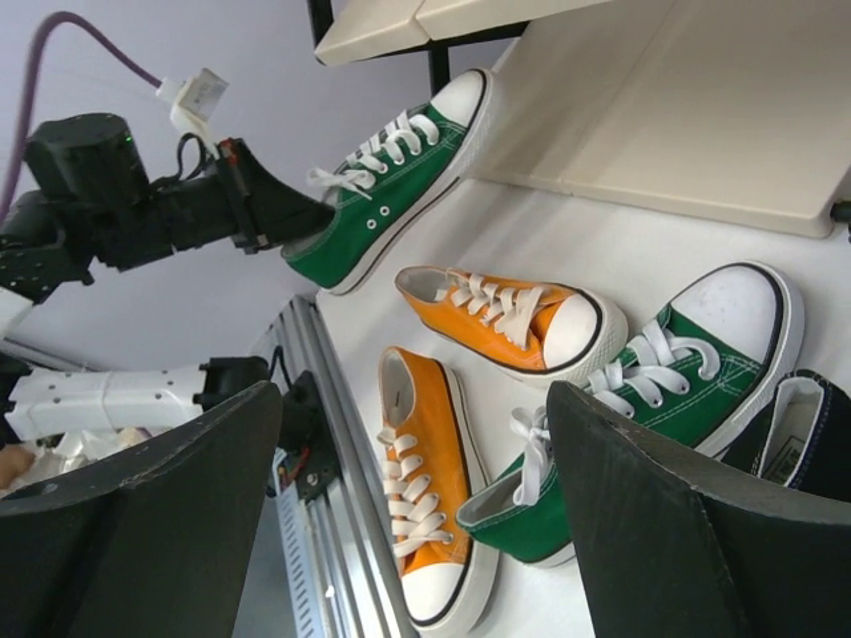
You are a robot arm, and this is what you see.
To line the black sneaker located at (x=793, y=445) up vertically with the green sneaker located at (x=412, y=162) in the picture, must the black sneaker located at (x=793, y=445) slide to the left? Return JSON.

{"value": "yes"}

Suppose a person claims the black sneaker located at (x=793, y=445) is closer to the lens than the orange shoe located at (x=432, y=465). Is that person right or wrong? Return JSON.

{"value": "right"}

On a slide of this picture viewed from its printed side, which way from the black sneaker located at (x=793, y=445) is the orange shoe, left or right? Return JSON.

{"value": "left"}

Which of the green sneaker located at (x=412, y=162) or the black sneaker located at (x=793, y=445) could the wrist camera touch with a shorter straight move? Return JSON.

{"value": "the black sneaker"}

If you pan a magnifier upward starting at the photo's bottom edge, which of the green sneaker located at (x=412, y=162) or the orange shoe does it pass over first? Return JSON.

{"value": "the orange shoe"}

